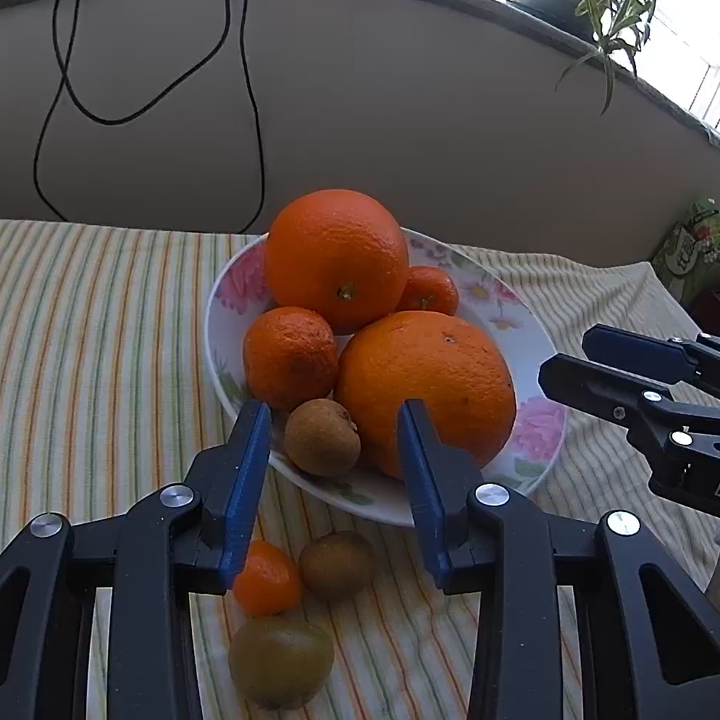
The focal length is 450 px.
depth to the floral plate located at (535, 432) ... 0.183 meters
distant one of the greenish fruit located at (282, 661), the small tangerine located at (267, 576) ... The small tangerine
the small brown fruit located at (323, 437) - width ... 0.025 meters
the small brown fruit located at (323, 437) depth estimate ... 0.133 meters
